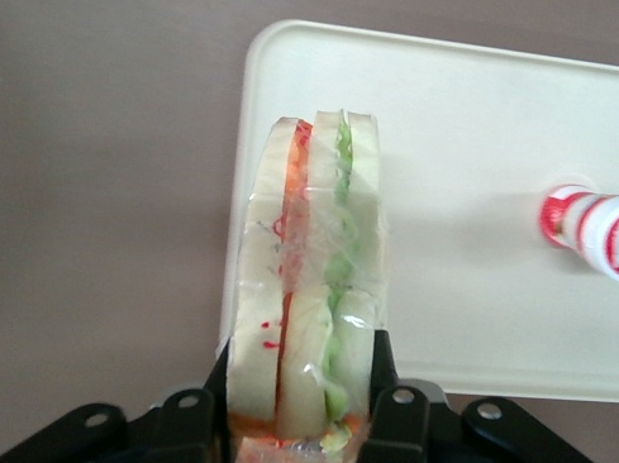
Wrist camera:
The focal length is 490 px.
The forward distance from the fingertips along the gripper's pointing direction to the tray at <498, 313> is 21 cm.
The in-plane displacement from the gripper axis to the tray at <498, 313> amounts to 14 cm to the right and 9 cm down.
